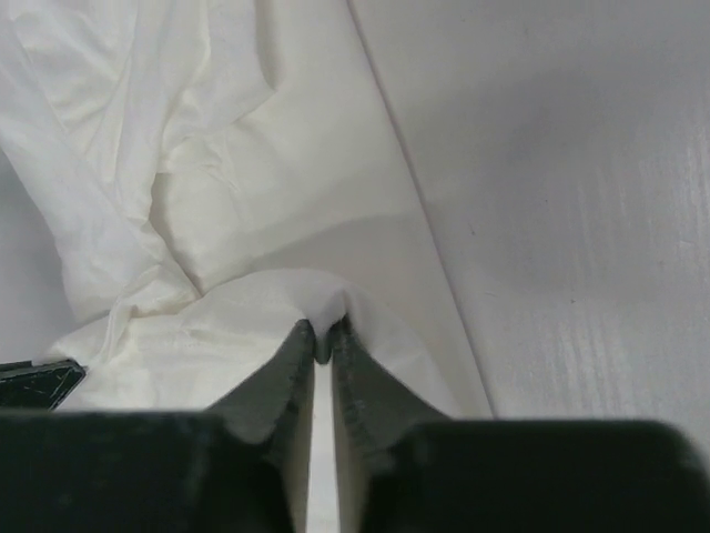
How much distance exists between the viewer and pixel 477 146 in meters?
0.162

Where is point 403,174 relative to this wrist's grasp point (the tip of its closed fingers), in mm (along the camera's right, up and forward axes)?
(28, 51, 28)

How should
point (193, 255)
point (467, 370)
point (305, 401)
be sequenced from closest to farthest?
point (305, 401)
point (467, 370)
point (193, 255)

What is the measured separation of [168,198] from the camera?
0.243 meters

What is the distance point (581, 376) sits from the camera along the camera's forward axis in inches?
6.60

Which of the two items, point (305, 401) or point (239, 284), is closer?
point (305, 401)

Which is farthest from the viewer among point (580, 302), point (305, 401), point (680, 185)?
point (580, 302)

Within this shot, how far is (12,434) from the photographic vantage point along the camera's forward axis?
3.1 centimetres

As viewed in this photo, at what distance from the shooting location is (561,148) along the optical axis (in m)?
0.150

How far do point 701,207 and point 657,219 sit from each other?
11 millimetres

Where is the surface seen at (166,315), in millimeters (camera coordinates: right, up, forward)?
(-102, -26, 254)

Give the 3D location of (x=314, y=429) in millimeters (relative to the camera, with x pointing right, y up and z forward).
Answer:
(-8, -31, 93)

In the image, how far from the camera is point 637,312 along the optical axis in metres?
0.153

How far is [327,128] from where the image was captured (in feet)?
0.613

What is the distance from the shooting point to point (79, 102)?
24.5 centimetres

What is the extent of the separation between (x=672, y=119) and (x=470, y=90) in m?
0.057

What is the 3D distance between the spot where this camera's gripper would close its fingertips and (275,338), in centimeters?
7.7

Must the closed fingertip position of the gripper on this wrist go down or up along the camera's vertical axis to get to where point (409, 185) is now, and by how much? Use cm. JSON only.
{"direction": "up", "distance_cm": 4.7}

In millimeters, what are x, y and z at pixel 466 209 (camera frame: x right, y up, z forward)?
(38, 20, 170)

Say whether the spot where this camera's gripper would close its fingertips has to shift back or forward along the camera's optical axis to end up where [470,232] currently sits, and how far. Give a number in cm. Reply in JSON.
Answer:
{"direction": "forward", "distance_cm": 2.2}

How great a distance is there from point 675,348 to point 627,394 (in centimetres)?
2.2

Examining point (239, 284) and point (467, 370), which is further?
point (239, 284)

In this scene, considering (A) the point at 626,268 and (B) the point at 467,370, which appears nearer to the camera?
(A) the point at 626,268

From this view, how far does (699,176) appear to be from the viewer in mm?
136

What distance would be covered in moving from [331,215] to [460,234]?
54 millimetres

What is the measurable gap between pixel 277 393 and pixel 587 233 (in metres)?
0.115
